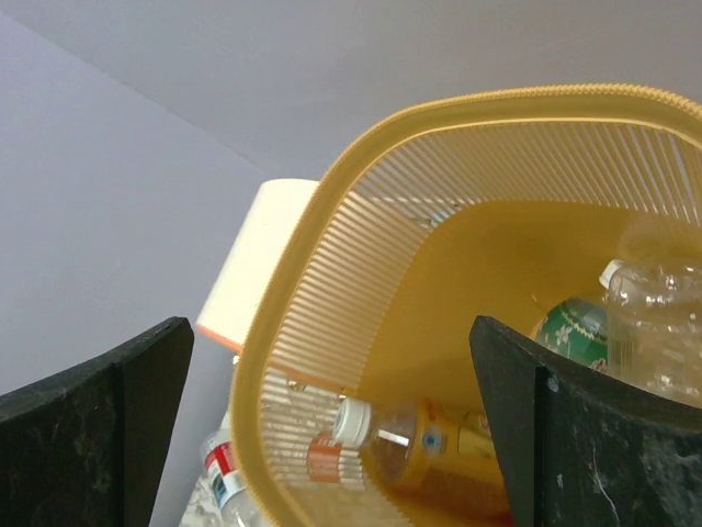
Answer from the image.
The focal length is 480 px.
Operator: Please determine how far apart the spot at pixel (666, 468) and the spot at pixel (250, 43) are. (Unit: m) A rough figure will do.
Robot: The distance from the spot at pixel (666, 468) to the spot at pixel (250, 43) is 0.49 metres.
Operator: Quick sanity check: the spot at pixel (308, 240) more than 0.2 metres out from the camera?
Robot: Yes
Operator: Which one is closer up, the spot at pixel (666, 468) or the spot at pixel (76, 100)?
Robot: Between the spot at pixel (76, 100) and the spot at pixel (666, 468), the nearer to the camera turns out to be the spot at pixel (666, 468).
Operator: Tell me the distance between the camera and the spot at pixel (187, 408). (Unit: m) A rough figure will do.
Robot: Measured from the camera, the spot at pixel (187, 408) is 0.81 metres away.
